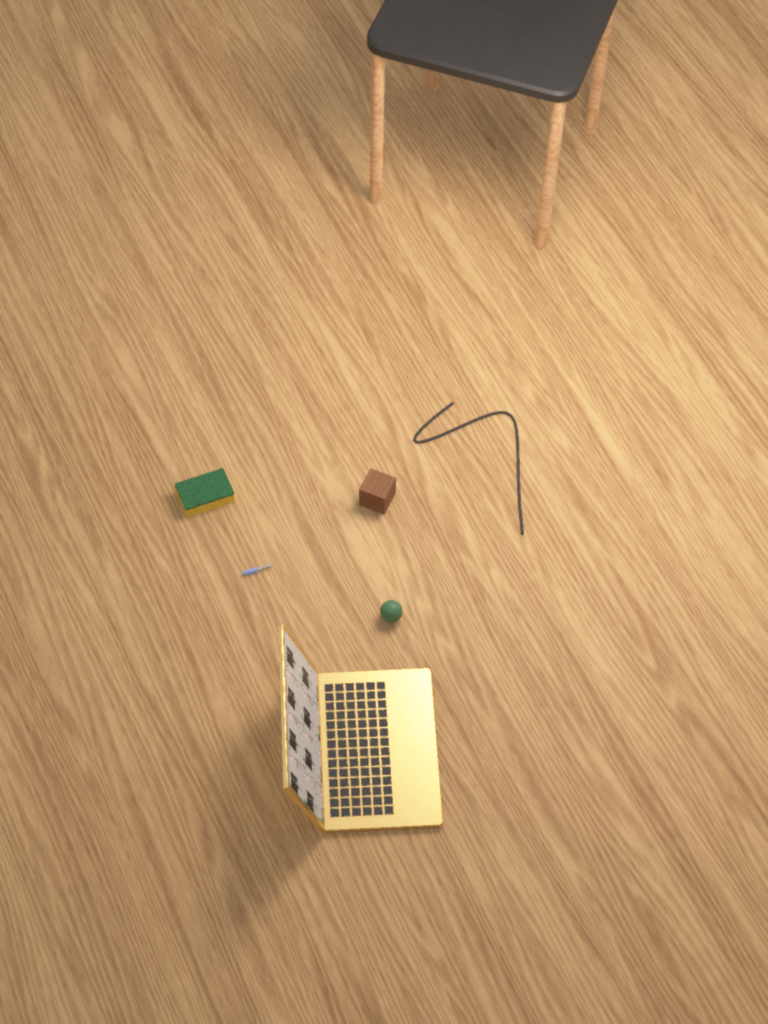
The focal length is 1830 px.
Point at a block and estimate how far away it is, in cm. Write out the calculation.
Pixel: (377, 491)
Edge pixels: (370, 509), (384, 473)
Span in the image = √((384 − 370)² + (509 − 473)²) = 39 px
Actual span ≈ 7.6 cm
Depth = focal length × actual span / span in the image = 1830 × 7.6 / 39 = 356.6 cm
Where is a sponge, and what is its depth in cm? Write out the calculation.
Pixel: (205, 492)
Edge pixels: (179, 500), (230, 484)
Span in the image = √((230 − 179)² + (500 − 484)²) = 53 px
Actual span ≈ 10.3 cm
Depth = focal length × actual span / span in the image = 1830 × 10.3 / 53 = 355.6 cm
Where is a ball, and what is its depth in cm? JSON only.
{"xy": [391, 611], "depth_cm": 339.0}
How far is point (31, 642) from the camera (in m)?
3.388
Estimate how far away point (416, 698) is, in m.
3.322
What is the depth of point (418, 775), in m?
3.237
